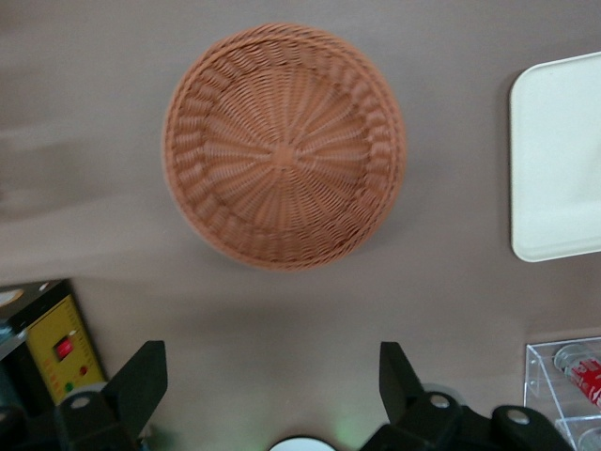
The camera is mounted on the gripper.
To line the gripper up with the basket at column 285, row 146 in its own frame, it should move 0.009 m to the left and 0.108 m up.
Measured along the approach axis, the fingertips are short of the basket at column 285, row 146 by 0.332 m.
